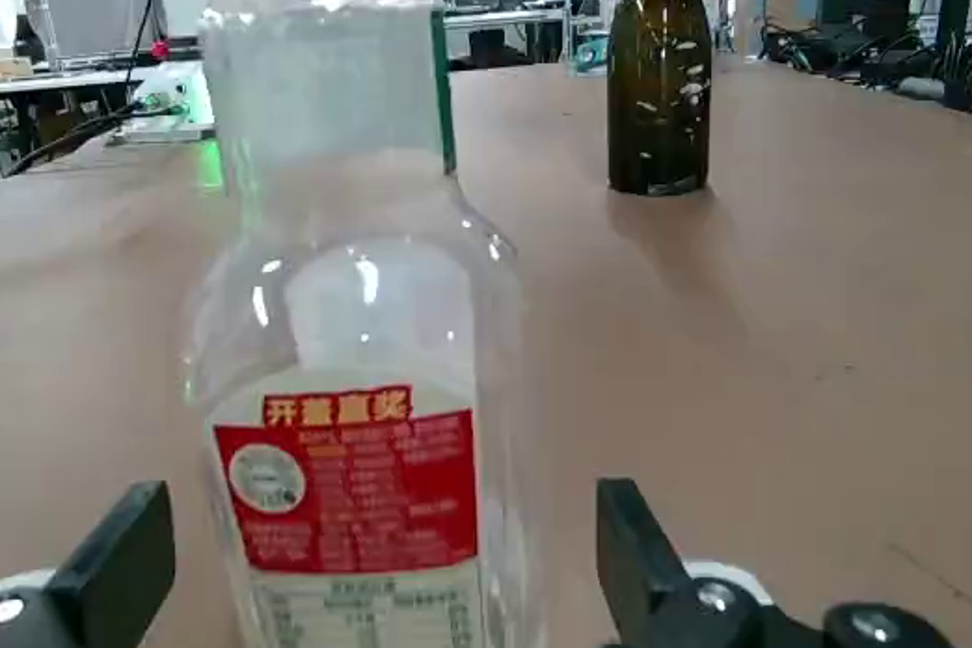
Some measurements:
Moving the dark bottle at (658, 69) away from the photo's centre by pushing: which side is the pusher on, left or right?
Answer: left
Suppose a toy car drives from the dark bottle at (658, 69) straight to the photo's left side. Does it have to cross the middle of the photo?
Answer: yes
